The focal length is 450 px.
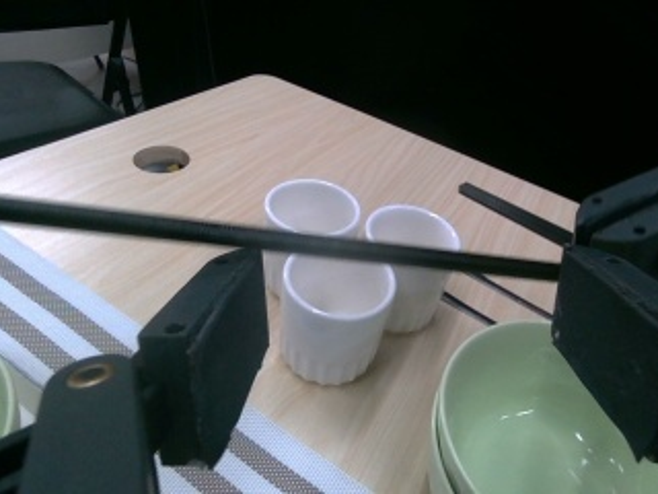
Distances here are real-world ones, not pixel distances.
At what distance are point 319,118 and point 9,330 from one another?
1.264ft

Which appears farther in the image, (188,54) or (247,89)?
(188,54)

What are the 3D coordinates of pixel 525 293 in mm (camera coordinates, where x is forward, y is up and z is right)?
(360, -39, 165)

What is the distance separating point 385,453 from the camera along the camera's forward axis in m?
0.246

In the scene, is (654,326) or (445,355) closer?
(654,326)

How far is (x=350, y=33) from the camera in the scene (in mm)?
1137

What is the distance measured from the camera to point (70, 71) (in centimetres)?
183.1

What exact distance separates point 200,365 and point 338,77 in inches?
49.63

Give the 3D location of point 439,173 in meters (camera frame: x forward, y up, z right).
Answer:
(0.489, 0.082, 0.123)

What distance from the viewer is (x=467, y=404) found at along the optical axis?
22.1 centimetres

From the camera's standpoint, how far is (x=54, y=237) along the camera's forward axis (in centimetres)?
34.2

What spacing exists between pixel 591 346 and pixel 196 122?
1.589 ft

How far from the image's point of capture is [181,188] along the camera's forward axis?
1.333 ft

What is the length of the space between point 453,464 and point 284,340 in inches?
5.00

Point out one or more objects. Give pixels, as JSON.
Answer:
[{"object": "chopstick", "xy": [243, 235]}]

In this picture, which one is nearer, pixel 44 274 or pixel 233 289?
pixel 233 289

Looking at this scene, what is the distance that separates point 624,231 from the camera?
0.374ft

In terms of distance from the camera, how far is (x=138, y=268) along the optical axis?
0.329 m
